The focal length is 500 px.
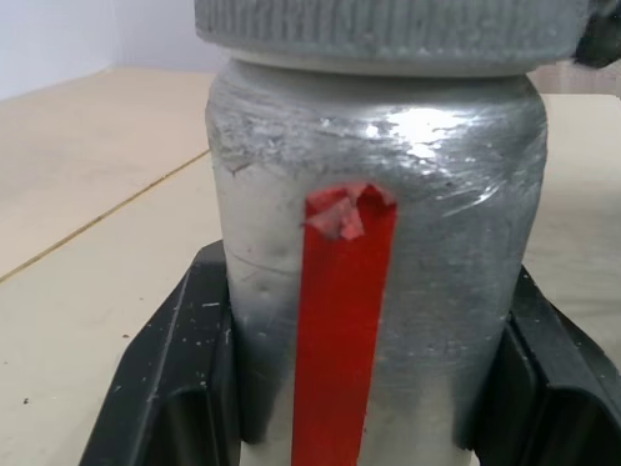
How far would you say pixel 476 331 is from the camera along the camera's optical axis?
0.204ft

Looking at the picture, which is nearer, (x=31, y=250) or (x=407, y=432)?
(x=407, y=432)

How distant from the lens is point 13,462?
6.87 inches

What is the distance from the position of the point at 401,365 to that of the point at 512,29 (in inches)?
1.59

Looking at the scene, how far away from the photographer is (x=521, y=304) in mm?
71

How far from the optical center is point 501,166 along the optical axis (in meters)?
0.057

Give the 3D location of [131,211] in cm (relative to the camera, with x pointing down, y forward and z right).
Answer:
(-1.5, 34.0, -12.5)

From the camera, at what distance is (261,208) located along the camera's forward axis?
59 mm

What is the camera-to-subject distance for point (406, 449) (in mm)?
69

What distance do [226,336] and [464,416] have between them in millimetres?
35

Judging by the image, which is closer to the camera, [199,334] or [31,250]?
[199,334]

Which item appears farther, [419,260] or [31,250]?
[31,250]

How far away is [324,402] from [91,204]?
1.085ft

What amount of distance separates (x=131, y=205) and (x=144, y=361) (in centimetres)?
30.8

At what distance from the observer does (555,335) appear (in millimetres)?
66

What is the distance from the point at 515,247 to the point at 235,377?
41mm

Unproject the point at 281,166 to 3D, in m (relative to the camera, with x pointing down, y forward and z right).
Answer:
(-0.008, 0.056, -0.003)

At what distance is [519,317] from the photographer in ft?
0.223

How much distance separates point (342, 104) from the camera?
5.4 cm

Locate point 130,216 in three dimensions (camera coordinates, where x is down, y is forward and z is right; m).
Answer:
(-0.011, 0.335, -0.124)

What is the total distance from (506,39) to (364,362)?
0.132ft
